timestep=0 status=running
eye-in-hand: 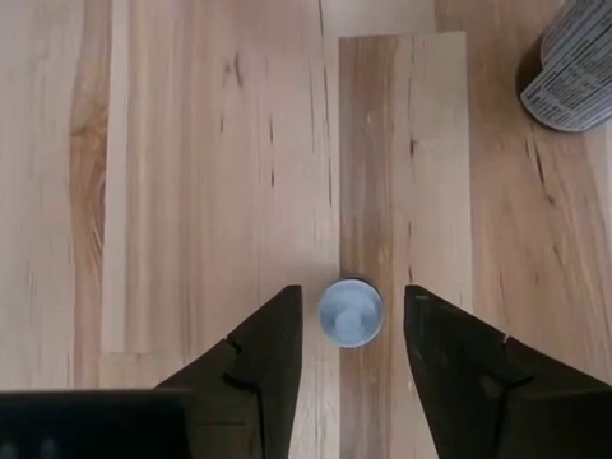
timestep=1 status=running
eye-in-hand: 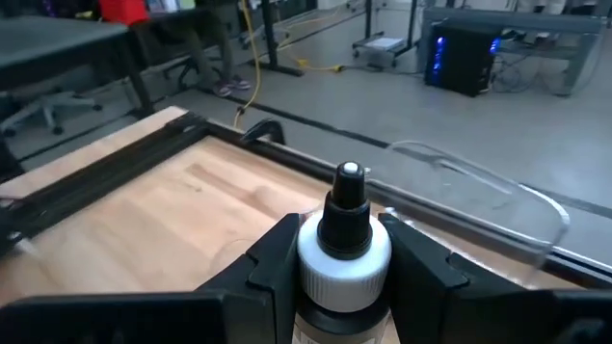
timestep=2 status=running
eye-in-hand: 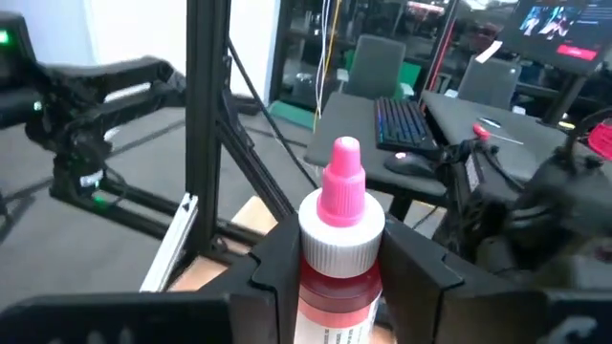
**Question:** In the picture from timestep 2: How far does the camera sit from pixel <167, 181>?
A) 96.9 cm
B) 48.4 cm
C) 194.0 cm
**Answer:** C

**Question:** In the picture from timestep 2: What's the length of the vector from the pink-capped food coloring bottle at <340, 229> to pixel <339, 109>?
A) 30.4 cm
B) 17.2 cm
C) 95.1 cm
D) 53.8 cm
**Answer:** C

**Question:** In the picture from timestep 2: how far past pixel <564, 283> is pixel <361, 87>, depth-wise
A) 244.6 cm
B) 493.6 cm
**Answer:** A

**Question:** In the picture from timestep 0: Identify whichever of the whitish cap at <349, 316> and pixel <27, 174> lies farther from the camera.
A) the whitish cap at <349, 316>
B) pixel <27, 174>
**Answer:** B

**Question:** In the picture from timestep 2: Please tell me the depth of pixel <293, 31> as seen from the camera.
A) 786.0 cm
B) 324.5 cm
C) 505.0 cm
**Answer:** B

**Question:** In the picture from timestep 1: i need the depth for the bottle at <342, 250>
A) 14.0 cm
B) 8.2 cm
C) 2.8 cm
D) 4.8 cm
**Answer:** B

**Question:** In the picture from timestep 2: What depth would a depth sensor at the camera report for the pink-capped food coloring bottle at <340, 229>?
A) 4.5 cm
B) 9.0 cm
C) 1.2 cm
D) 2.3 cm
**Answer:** B

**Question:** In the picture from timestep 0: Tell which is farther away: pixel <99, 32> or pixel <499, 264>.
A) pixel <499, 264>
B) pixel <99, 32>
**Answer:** B

